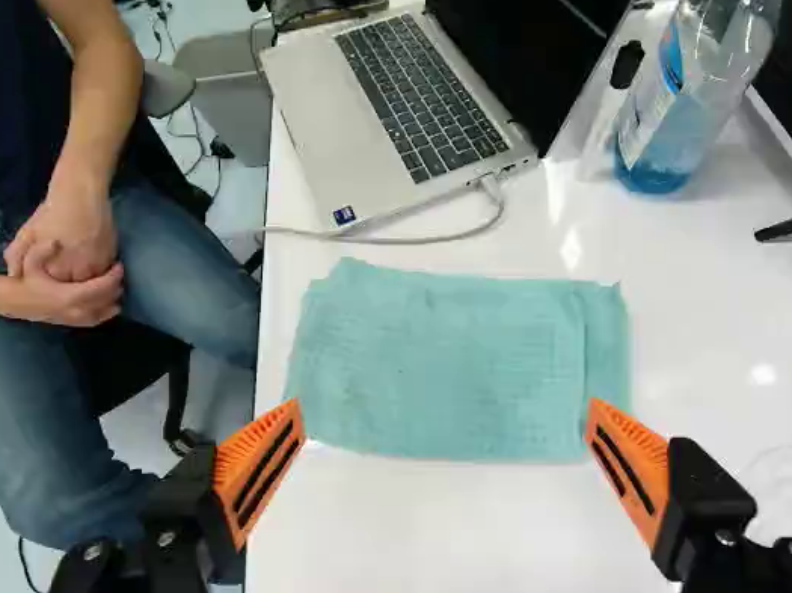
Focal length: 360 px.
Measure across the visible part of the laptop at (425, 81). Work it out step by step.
True size ≈ 32.2 cm
Opposite edges: (290, 134), (632, 2)
Apparent size = √((632 - 290)² + (134 - 2)²) = 367 px
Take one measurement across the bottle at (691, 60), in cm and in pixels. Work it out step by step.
True size ≈ 7.0 cm
Opposite edges: (659, 43), (746, 90)
Apparent size = √((746 - 659)² + (90 - 43)²) = 99 px
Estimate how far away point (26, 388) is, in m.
0.498
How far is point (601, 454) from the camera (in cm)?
16.5
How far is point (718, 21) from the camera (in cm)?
22.8
